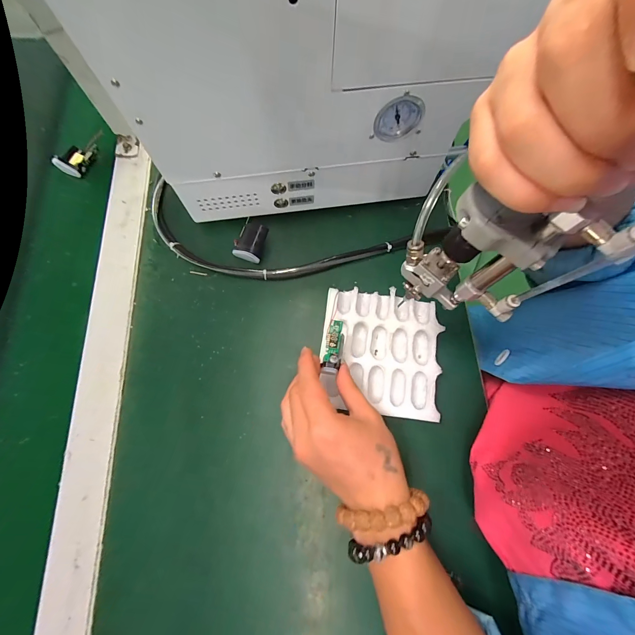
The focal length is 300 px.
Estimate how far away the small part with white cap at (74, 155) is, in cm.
42.9
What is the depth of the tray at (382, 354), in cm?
33.8
